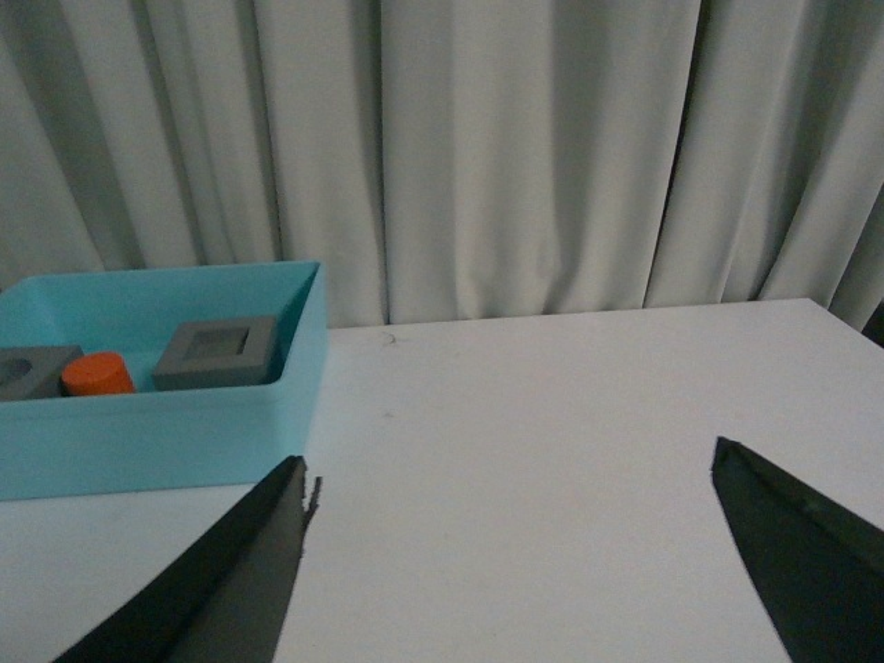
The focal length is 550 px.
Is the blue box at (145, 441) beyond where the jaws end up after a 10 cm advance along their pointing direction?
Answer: Yes
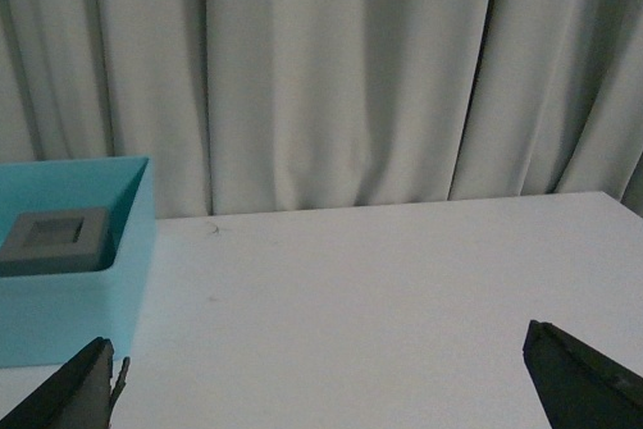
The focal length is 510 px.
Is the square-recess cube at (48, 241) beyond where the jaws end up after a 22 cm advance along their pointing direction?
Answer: Yes
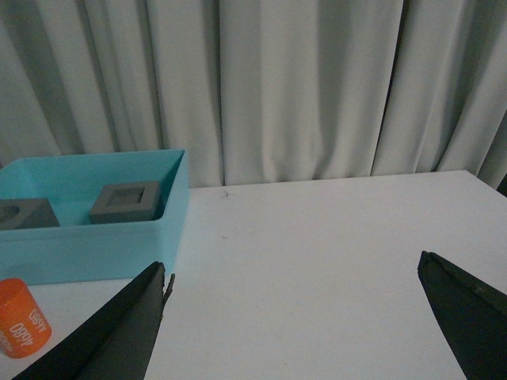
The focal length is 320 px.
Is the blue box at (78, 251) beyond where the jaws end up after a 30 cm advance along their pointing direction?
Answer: No
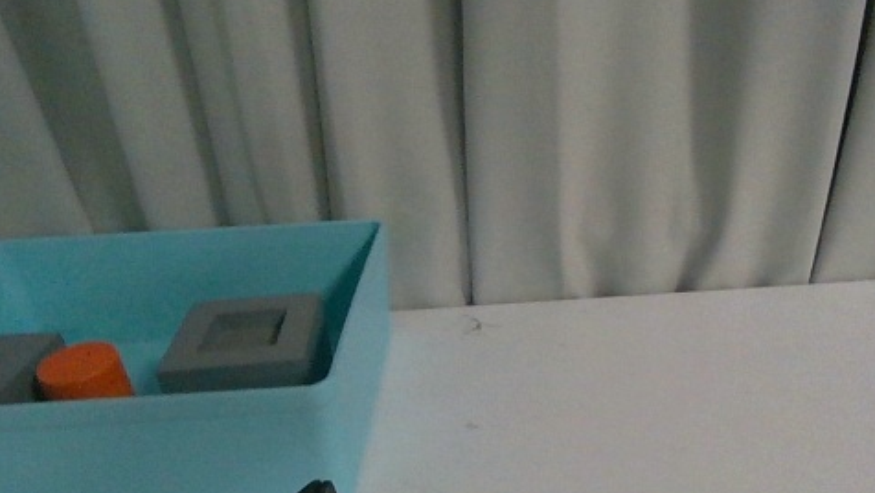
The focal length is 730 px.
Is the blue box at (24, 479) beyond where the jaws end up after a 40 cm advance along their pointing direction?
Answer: No
